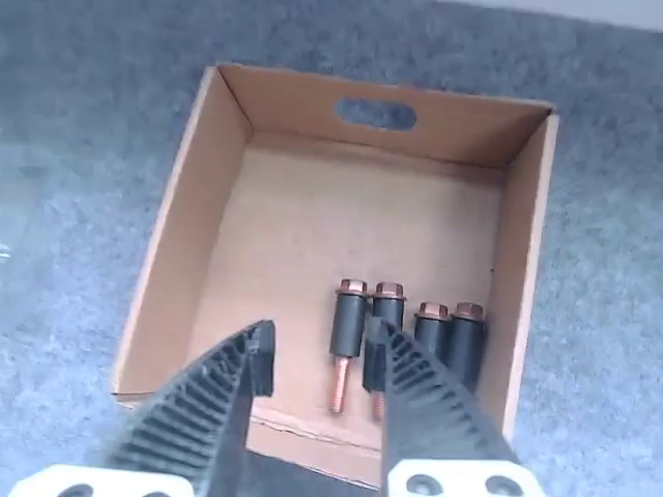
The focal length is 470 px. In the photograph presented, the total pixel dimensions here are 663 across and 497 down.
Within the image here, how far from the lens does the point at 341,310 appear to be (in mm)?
275

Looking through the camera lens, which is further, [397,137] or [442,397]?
[397,137]

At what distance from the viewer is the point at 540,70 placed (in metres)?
0.31

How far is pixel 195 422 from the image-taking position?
0.09 m

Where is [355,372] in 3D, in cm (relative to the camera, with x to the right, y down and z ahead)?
(1.9, 7.8, 27.7)

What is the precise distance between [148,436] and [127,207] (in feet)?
0.93

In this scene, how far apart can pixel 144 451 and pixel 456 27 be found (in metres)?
0.33

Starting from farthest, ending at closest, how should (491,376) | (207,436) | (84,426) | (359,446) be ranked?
(84,426) > (359,446) > (491,376) > (207,436)

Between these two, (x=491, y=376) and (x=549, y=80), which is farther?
(x=549, y=80)

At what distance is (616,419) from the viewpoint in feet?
0.83

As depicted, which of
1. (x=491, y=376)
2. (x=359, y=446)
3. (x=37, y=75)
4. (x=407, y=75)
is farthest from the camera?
(x=37, y=75)

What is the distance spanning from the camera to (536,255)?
21.7cm

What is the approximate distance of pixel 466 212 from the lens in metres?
0.29

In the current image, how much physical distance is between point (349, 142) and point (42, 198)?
23.4 centimetres

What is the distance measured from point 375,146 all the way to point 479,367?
15.3 cm

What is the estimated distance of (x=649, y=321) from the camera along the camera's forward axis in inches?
10.32

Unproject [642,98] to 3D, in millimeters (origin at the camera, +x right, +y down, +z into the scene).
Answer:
(200, -89, 295)

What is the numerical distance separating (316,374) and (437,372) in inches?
7.21

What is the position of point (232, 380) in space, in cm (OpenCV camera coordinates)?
(-2.0, 3.1, 10.4)

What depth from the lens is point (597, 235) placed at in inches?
10.98

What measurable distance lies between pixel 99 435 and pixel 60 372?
5.2 centimetres

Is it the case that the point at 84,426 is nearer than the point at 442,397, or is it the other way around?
the point at 442,397

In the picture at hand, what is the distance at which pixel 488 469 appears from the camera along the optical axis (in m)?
0.08
